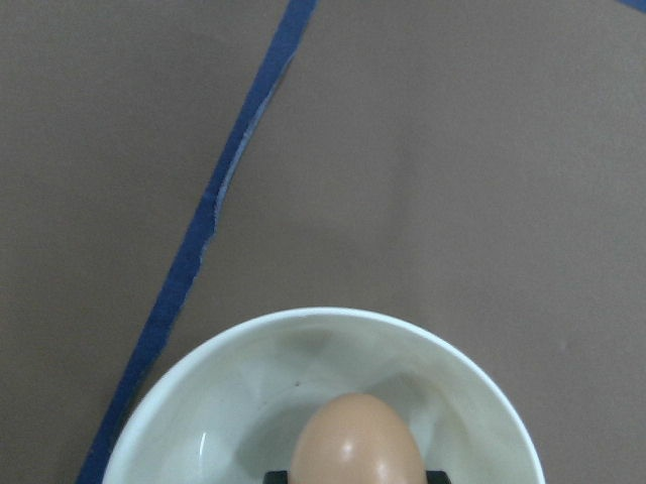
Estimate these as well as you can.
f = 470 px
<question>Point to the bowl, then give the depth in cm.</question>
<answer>[202, 382], 16 cm</answer>
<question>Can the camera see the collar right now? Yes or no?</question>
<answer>no</answer>
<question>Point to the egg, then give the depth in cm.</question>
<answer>[355, 444], 15 cm</answer>
